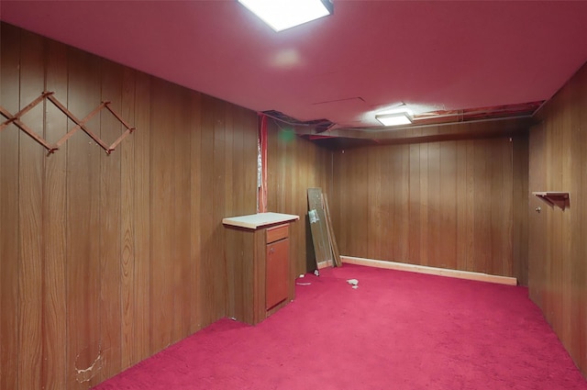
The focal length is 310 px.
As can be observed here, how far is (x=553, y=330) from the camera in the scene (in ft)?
9.04

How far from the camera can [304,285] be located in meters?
4.08

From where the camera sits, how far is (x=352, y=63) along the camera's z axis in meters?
2.11

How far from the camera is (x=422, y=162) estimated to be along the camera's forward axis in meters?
4.66

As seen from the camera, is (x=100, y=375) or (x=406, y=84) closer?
(x=100, y=375)

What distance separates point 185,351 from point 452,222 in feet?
12.6

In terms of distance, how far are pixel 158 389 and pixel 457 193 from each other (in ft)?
13.9

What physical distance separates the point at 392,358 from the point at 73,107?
281 centimetres

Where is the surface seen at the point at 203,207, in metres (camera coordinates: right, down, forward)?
(-0.83, 0.12, 2.85)

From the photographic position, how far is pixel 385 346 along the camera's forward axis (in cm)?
254

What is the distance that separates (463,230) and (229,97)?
3655 millimetres

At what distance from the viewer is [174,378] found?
213cm

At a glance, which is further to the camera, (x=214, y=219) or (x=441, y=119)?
(x=441, y=119)

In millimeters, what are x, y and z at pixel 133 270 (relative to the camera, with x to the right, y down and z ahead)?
(-1171, 550, 2270)

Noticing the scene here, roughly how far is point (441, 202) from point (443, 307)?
173 cm

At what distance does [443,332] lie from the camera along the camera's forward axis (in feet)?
9.13

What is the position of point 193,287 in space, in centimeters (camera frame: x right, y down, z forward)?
(-89, 83, 277)

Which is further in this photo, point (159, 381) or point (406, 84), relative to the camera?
point (406, 84)

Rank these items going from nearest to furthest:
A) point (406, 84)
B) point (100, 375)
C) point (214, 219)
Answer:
point (100, 375) < point (406, 84) < point (214, 219)

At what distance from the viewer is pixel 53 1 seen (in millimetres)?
1428

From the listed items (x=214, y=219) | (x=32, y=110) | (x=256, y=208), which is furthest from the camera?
(x=256, y=208)

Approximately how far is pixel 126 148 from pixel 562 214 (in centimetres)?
345

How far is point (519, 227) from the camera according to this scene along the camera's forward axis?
4.07 meters
